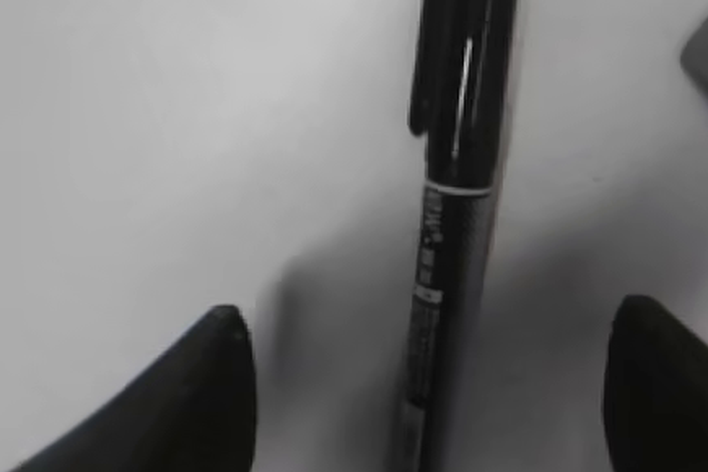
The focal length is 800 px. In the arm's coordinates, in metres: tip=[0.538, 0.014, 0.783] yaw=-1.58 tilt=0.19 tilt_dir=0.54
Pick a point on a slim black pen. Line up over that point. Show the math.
Slim black pen: at (453, 214)
Where the gripper would land: (433, 367)
Error right in the picture ≈ 0.003 m
Error up in the picture ≈ 0.025 m
Picture right, in the arm's axes = (cos(yaw), sin(yaw)) = (cos(-1.58), sin(-1.58)) = (-0.009, -1.000)
Picture up, in the arm's axes = (-sin(yaw), cos(yaw)) = (1.000, -0.009)
Move = error right × picture right + error up × picture up = 0.003 × (-0.009, -1.000) + 0.025 × (1.000, -0.009) = (0.025, -0.003) m
Target = tip + move = (0.538, 0.014) + (0.025, -0.003) = (0.563, 0.011) m
Length of the move = √(0.025² + (-0.003)²) = 0.025 m
Lined up before the move (within 0.02 m)? 0.025 ≥ 0.02, so no
